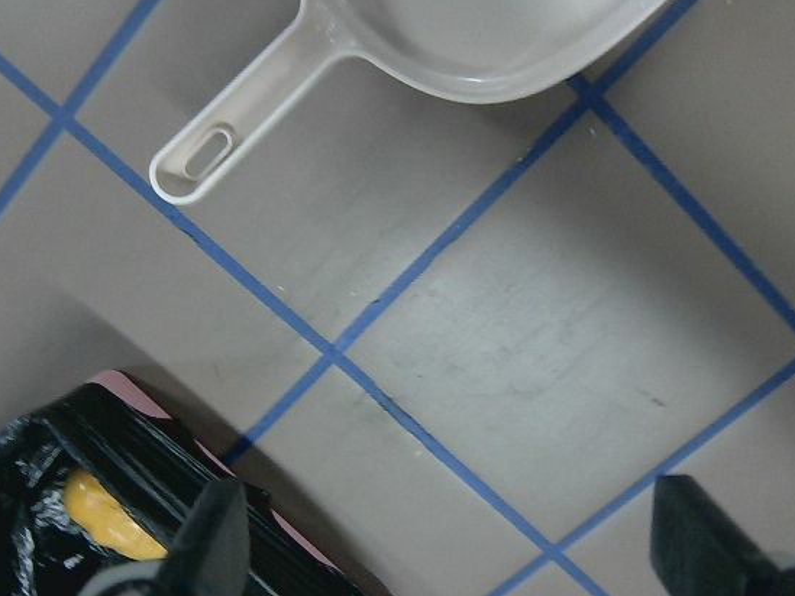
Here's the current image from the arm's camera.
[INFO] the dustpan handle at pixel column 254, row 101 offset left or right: Left 9.7 centimetres
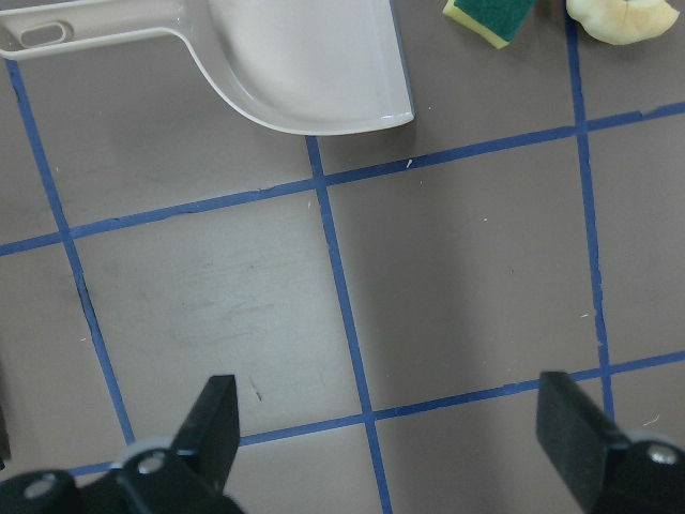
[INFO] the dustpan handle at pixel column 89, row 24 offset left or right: Left 20.1 centimetres
